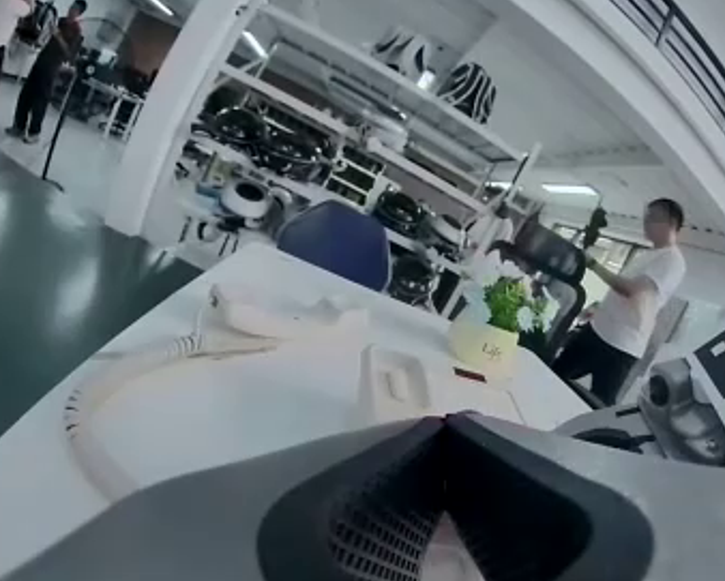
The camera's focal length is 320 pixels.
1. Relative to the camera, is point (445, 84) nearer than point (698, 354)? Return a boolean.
false
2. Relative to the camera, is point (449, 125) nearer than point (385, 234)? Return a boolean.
false
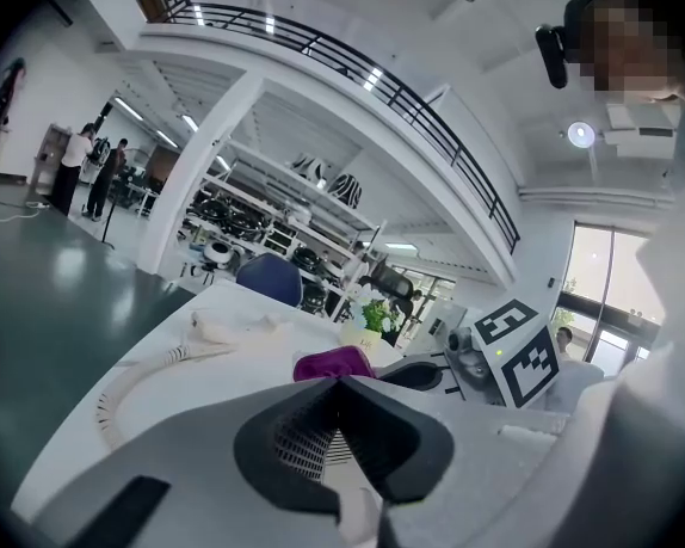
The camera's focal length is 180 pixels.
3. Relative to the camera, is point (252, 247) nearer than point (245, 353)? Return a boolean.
false
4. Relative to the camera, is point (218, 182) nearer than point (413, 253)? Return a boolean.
true
